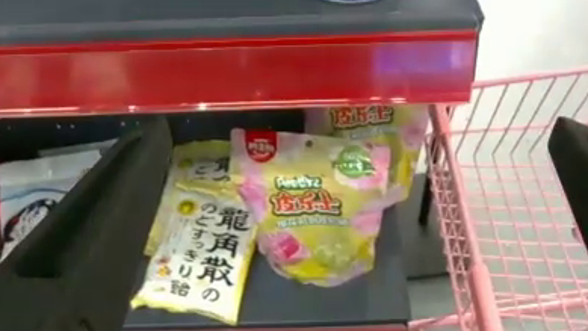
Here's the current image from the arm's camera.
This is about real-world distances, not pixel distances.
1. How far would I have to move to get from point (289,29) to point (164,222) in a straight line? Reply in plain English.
Measured point to point, point (289,29) and point (164,222) are 47.1 centimeters apart.
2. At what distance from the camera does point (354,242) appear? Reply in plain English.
Looking through the camera, point (354,242) is about 58.6 centimeters away.
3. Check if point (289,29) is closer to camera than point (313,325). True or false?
true
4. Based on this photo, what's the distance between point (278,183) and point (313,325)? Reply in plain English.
The vector from point (278,183) to point (313,325) has a length of 19.7 centimeters.
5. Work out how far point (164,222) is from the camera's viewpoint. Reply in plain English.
In camera coordinates, point (164,222) has a depth of 67.6 centimeters.
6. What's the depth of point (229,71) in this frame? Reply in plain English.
The depth of point (229,71) is 26.9 centimeters.
